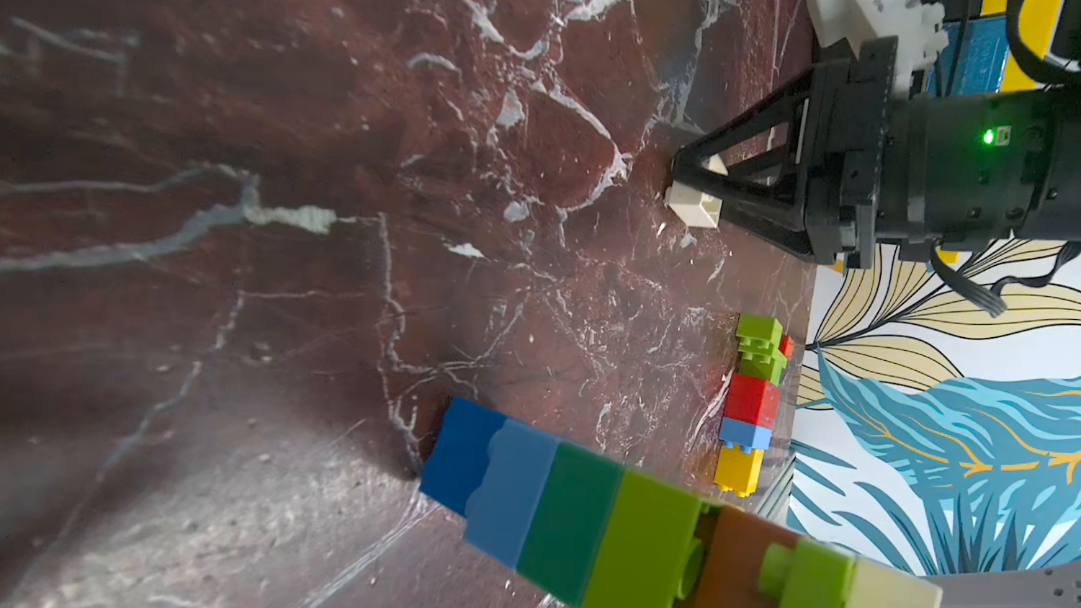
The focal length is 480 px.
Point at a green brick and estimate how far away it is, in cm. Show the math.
Position in the image: (577, 495)
Opposite edges: (547, 591), (592, 453)
Span in the image = √((592 − 547)² + (591 − 453)²) = 145 px
True span ≈ 3.2 cm
Distance from the camera = focal length × true span / span in the image = 480 × 3.2 / 145 = 10.6 cm
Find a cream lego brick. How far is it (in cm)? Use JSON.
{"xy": [697, 207], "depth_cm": 27.8}
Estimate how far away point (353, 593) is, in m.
0.151
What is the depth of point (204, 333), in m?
0.108
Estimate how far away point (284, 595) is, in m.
0.133
